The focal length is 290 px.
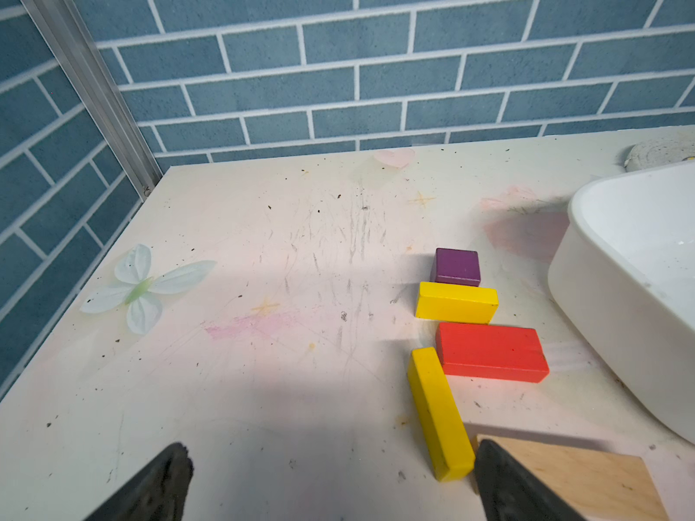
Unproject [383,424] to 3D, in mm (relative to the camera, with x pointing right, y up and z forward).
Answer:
(21, -90, 167)

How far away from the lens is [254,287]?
244mm

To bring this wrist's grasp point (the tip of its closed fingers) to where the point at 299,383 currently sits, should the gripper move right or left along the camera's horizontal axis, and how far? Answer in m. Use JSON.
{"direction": "left", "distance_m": 0.027}

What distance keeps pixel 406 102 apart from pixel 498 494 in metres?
0.394

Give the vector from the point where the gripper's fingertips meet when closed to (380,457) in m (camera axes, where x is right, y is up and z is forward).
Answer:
(0.024, -0.045, 0.064)

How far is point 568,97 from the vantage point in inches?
15.23

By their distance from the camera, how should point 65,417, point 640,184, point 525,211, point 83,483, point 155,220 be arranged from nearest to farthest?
point 83,483, point 65,417, point 640,184, point 525,211, point 155,220

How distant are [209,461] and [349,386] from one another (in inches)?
3.54

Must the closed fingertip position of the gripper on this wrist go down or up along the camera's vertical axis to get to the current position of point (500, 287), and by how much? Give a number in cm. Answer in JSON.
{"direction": "up", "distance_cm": 3.5}

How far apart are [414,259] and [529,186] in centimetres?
16.3

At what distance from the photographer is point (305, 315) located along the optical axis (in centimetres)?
22.2

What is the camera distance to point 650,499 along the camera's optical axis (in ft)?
0.445

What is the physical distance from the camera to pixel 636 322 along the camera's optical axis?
154 millimetres

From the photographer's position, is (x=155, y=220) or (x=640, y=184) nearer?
(x=640, y=184)

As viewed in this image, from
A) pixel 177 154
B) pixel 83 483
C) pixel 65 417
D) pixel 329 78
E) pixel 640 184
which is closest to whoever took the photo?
pixel 83 483

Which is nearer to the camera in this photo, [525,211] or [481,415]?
[481,415]

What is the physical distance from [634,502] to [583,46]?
1.342 feet

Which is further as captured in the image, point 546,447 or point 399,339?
point 399,339

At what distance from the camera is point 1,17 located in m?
0.271

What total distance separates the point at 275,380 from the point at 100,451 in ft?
0.361

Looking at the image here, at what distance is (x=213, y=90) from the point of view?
37.0cm

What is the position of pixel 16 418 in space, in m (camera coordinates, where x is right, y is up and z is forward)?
(-0.222, -0.098, 0.175)

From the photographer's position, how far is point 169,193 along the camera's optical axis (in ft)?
1.166

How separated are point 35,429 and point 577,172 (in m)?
0.515

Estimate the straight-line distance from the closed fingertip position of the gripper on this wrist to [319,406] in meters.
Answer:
0.088

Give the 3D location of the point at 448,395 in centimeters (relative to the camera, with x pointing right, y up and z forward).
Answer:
(5.2, -6.7, 15.2)

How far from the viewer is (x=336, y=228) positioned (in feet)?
0.956
